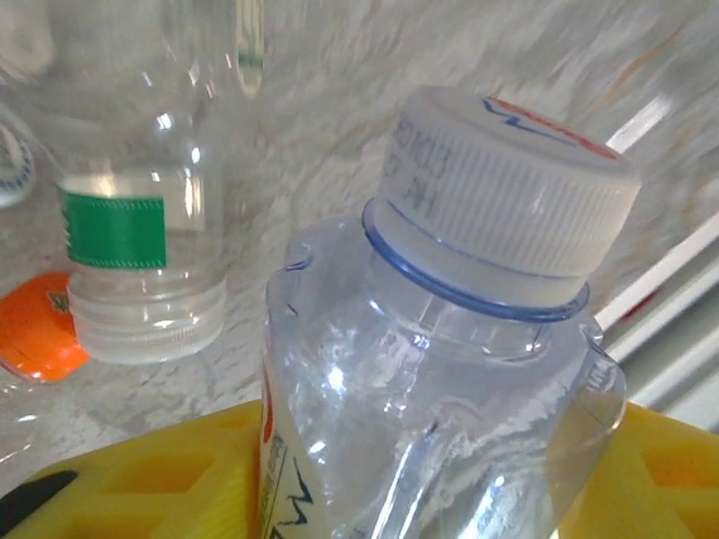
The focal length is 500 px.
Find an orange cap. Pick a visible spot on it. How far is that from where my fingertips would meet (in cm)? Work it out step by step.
Where the fingertips would meet: pixel (417, 423), depth ~ 9.3 cm
Orange cap: pixel (41, 349), depth ~ 14.2 cm
Ahead = object depth - fingertip depth = 14.2 - 9.3 = 4.9 cm
Right of the fingertips ~ -10.8 cm
Down from the fingertips ~ -0.2 cm
Straight-line distance = sqrt(ahead**2 + right**2 + down**2) = sqrt(4.9**2 + (-10.8)**2 + (-0.2)**2) = 11.9 cm
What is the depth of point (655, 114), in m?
0.175
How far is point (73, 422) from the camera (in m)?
0.182
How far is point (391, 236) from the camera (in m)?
0.072
